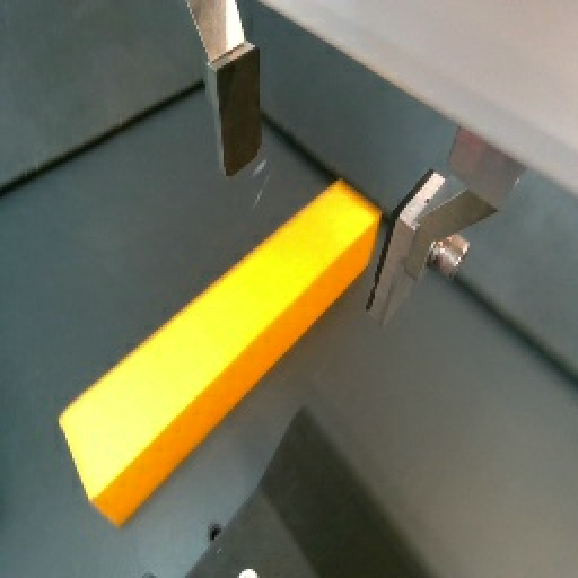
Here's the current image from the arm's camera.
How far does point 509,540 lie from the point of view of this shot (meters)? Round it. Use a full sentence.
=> The z-distance from the camera to point 509,540 is 0.18 m.
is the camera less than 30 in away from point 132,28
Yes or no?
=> yes
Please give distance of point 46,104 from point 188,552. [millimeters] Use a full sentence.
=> Going straight from point 46,104 to point 188,552 covers 291 mm.
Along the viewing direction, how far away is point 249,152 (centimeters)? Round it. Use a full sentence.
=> The camera is separated from point 249,152 by 15 cm.
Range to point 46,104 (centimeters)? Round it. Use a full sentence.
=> Relative to the camera, point 46,104 sits at a depth of 30 cm.
